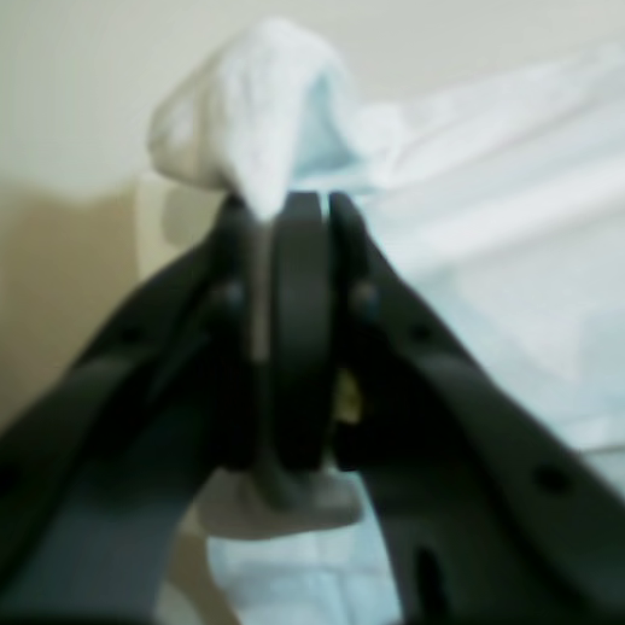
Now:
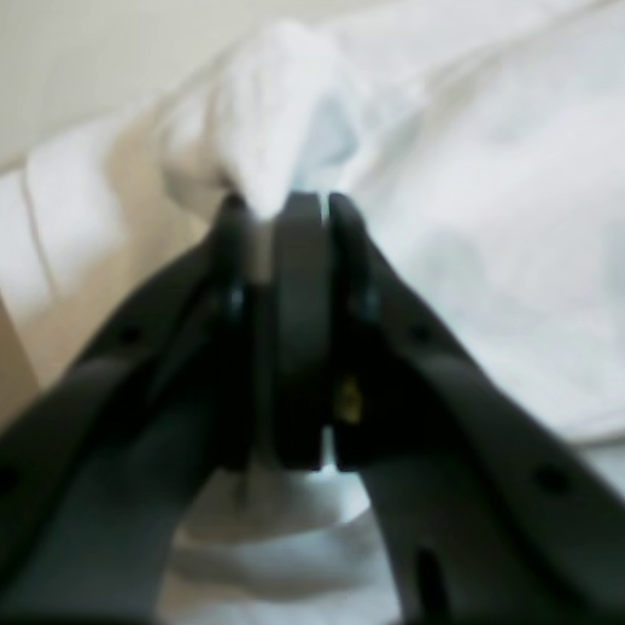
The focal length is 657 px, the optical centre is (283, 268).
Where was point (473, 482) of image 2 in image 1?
on the gripper
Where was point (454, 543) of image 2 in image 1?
on the gripper
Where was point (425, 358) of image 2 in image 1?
on the gripper
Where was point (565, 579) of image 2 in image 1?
on the gripper
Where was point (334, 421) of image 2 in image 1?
on the gripper
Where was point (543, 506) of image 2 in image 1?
on the gripper
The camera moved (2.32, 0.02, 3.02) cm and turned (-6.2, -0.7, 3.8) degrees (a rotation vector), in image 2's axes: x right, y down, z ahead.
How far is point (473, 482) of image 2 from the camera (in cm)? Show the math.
In image 1: it moves with the camera, so can't triangulate
Estimated depth: about 6.4 cm
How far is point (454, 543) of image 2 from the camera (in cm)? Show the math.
In image 1: it moves with the camera, so can't triangulate
Estimated depth: about 7.0 cm
